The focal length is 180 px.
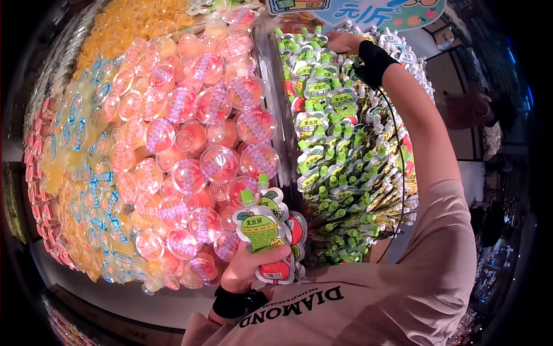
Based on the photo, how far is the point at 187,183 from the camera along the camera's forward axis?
33.0 centimetres

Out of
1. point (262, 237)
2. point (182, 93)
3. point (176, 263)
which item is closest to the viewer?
point (262, 237)

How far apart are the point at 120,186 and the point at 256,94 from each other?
36.9cm

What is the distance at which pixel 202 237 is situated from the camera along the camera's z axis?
1.097 ft

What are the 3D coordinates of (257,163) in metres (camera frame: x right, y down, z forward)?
(-0.026, -0.018, 0.335)

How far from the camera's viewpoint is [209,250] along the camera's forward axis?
431 millimetres

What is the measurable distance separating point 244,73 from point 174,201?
0.307m

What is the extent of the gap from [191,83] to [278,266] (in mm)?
444

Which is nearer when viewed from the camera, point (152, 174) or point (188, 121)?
point (152, 174)

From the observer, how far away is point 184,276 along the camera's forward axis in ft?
1.226

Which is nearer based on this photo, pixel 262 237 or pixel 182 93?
pixel 262 237

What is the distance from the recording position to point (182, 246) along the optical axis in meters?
0.325

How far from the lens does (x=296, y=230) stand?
0.821 feet

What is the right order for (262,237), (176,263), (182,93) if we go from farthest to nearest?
(176,263), (182,93), (262,237)

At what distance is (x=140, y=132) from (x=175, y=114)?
87 millimetres

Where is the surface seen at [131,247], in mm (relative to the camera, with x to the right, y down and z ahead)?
(-385, 205, 345)

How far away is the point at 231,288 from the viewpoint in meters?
0.274

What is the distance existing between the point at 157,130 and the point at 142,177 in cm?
10.8

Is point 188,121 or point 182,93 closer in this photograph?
point 182,93

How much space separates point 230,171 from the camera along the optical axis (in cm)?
33.0

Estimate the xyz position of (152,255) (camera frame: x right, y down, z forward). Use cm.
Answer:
(-27.6, 19.2, 31.2)

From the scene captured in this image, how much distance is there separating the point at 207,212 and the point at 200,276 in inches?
7.14

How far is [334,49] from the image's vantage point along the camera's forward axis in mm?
337
